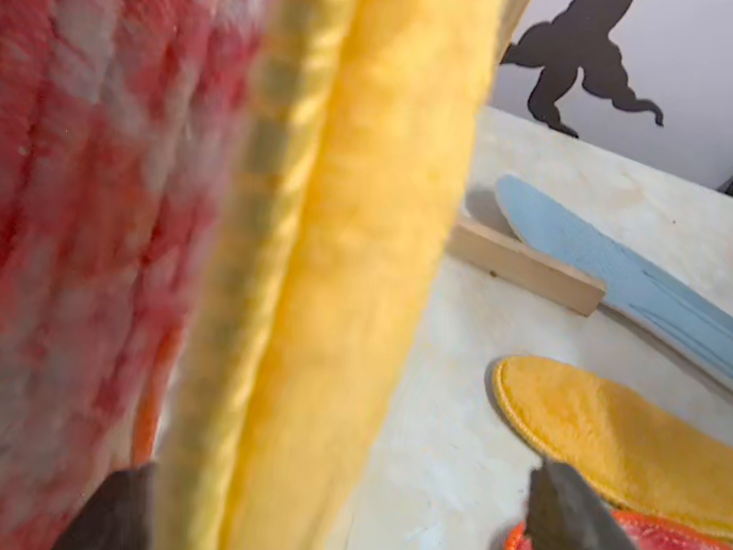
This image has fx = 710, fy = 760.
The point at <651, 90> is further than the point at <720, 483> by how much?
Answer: About 29.4 cm.
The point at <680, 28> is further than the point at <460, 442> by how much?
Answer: About 28.8 cm.
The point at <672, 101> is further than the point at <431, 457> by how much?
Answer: About 35.4 cm.
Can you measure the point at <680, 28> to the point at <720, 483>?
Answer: Around 42.8 cm, point to point.
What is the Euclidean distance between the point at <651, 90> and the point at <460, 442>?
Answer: Roughly 48.7 cm.
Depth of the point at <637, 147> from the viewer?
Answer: The camera is 77.4 cm from the point at <637, 147>.
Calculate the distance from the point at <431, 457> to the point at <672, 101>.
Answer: Straight line: 52.0 cm.
